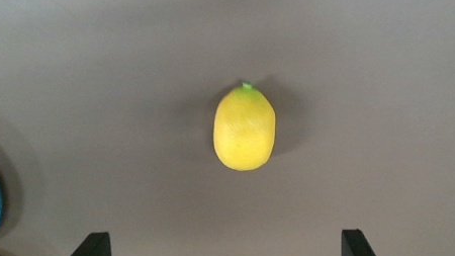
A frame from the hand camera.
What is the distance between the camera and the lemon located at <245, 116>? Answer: 36.7 cm
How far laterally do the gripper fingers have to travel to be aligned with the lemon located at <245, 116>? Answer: right: 0.5 cm
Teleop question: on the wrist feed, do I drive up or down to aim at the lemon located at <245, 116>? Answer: up
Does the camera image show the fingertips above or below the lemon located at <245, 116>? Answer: below
